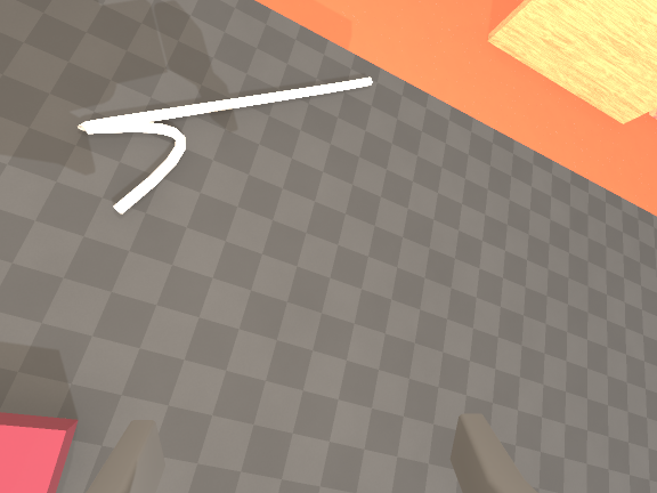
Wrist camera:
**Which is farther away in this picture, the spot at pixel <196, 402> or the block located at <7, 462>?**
The spot at pixel <196, 402>.

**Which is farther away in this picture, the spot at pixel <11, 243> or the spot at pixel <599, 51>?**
The spot at pixel <599, 51>.

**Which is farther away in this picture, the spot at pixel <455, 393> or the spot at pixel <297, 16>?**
The spot at pixel <297, 16>.

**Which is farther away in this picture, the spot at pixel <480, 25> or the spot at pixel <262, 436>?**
The spot at pixel <480, 25>.

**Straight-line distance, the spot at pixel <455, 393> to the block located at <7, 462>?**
About 8.7 inches.

